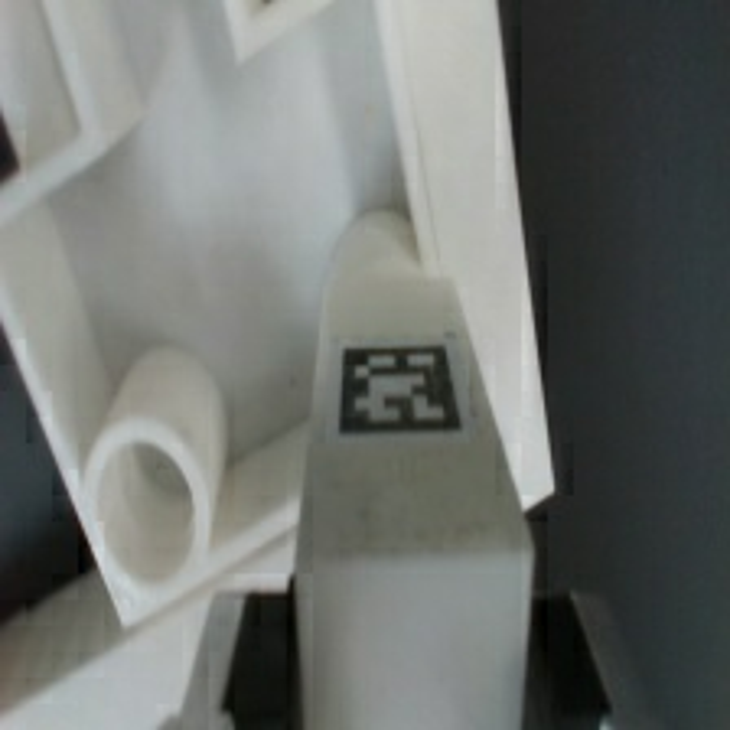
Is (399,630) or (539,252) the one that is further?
(539,252)

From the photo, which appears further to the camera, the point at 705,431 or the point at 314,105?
the point at 705,431

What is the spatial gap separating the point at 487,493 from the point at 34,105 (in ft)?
0.401

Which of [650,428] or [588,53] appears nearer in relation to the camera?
[588,53]

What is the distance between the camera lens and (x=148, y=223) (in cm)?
14.9

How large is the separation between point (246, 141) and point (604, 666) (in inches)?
4.54

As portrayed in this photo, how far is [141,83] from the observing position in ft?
0.460

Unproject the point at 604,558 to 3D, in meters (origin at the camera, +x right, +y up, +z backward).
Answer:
(0.086, -0.041, -0.189)

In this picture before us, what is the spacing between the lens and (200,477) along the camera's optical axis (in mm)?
140

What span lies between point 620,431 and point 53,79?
7.06 inches

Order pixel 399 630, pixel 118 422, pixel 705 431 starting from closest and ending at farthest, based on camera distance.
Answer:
pixel 399 630 < pixel 118 422 < pixel 705 431

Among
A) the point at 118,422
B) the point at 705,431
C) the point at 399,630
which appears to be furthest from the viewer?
the point at 705,431

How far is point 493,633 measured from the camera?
0.069 meters

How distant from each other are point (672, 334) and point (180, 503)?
16.2 centimetres

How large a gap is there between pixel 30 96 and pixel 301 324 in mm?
76

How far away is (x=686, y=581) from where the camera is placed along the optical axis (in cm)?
19.4

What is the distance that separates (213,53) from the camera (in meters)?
0.140

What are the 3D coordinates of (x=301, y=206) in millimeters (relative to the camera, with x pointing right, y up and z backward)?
(-20, 25, -151)

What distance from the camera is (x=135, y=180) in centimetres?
14.6

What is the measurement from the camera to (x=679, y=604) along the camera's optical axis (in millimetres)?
196

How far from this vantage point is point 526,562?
0.068 m

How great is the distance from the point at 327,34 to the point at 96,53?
57 millimetres

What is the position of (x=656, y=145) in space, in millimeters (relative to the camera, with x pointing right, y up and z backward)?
(85, 36, -154)
